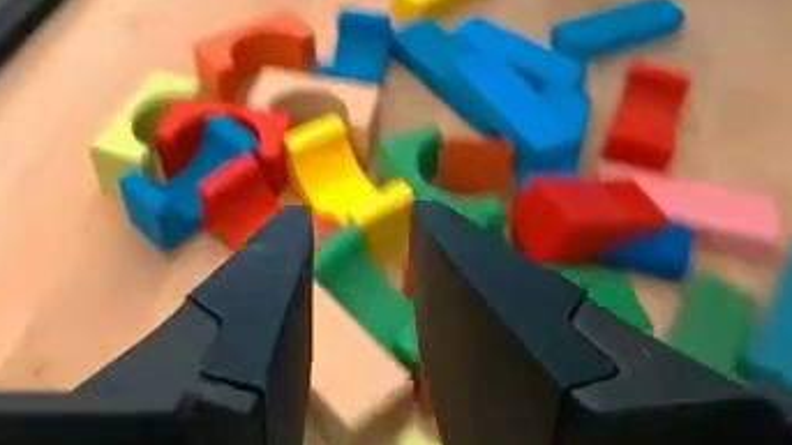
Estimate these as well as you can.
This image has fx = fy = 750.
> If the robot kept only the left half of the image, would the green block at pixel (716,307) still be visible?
no
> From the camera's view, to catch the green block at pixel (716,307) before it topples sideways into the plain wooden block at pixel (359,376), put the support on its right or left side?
left
